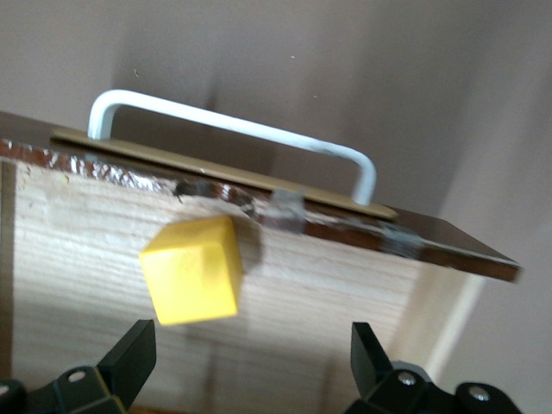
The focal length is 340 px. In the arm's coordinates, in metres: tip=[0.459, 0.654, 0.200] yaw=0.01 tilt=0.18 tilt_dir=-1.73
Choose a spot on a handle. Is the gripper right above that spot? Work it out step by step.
Handle: at (106, 103)
Where the gripper would land: (265, 256)
Error right in the image ~ -0.084 m
Error up in the image ~ 0.108 m
Image right, in the arm's axes = (cos(yaw), sin(yaw)) = (cos(0.01), sin(0.01)) = (1.000, 0.010)
Image up, in the arm's axes = (-sin(yaw), cos(yaw)) = (-0.010, 1.000)
Move = error right * image right + error up * image up = -0.084 * (1.000, 0.010) + 0.108 * (-0.010, 1.000) = (-0.085, 0.107) m
New position = tip + move = (0.459, 0.654) + (-0.085, 0.107) = (0.374, 0.761) m
Length of the move = sqrt((-0.085)**2 + 0.107**2) = 0.137 m
Lined up (within 0.02 m)? 0.137 >= 0.02, so no
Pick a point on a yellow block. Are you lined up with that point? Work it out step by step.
Yellow block: at (191, 262)
Where the gripper would land: (265, 256)
Error right in the image ~ -0.040 m
Error up in the image ~ 0.020 m
Image right, in the arm's axes = (cos(yaw), sin(yaw)) = (cos(0.01), sin(0.01)) = (1.000, 0.010)
Image up, in the arm's axes = (-sin(yaw), cos(yaw)) = (-0.010, 1.000)
Move = error right * image right + error up * image up = -0.040 * (1.000, 0.010) + 0.020 * (-0.010, 1.000) = (-0.040, 0.020) m
New position = tip + move = (0.459, 0.654) + (-0.040, 0.020) = (0.419, 0.674) m
Length of the move = sqrt((-0.040)**2 + 0.020**2) = 0.045 m
Lined up (within 0.02 m)? 0.045 >= 0.02, so no
